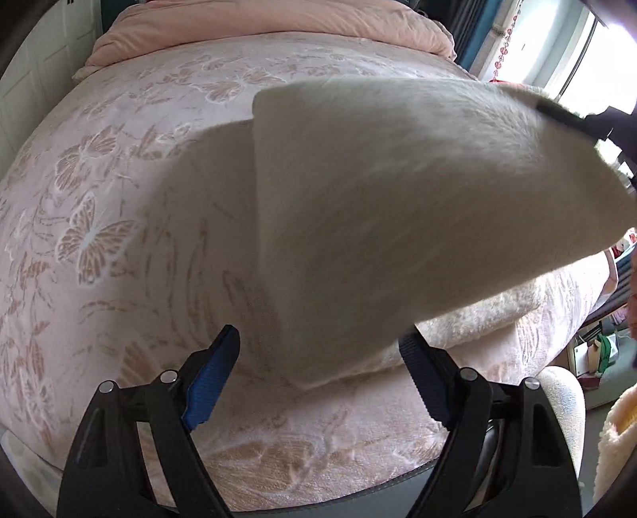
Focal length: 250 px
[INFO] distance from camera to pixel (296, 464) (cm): 11
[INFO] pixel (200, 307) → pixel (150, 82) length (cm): 49
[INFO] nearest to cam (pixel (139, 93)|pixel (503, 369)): pixel (503, 369)
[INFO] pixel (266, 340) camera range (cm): 13
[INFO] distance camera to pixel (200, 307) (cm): 14
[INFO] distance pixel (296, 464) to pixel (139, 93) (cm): 55
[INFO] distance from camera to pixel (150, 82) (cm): 30
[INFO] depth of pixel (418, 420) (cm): 13
